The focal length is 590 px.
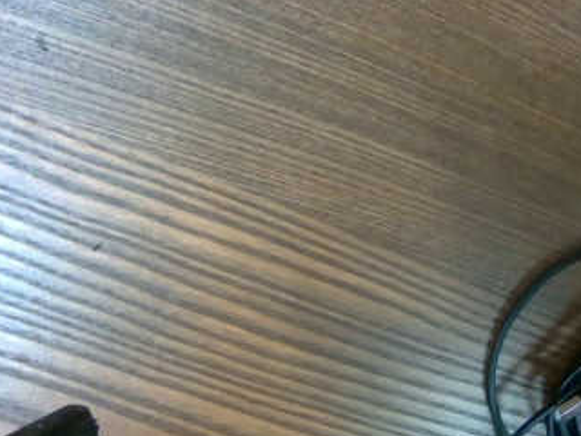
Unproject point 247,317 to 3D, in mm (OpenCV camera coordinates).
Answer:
(-16, 40, 244)

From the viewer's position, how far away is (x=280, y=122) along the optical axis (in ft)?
0.718

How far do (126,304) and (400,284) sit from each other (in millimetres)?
108

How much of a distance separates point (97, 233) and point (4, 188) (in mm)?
34

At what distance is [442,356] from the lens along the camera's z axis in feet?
0.826

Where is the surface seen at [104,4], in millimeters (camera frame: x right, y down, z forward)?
(-59, -70, 206)

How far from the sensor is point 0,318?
0.242 metres

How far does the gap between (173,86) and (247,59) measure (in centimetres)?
2.7

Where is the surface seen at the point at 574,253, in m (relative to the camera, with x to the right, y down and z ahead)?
(0.122, 0.015, 0.237)

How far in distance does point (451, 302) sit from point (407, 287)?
0.068 feet

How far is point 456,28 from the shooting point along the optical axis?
20.8 centimetres

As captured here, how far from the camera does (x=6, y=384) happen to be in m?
0.251

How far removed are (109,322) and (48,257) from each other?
3.4 cm

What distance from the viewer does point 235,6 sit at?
0.676 feet

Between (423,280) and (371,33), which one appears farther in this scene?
(423,280)

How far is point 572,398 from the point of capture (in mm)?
245

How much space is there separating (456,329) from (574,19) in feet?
0.439

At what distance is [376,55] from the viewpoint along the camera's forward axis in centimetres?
21.1

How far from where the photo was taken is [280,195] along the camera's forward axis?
0.746 ft

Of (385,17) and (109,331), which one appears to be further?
(109,331)
